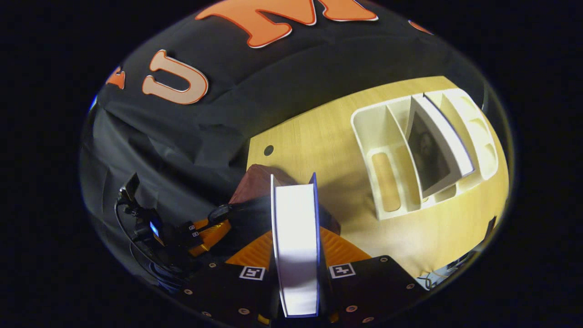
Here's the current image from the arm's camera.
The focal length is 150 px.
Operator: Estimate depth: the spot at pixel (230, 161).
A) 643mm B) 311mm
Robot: A
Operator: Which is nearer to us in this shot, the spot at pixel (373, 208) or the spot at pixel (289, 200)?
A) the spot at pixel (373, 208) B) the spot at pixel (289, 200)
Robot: B
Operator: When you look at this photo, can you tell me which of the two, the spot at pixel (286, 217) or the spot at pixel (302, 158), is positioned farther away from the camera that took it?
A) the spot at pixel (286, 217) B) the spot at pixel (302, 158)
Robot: B
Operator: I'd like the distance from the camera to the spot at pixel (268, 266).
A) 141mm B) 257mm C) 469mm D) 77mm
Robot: D
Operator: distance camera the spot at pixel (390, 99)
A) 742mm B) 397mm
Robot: B
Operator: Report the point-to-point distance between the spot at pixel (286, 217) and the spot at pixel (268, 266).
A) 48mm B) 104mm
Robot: A
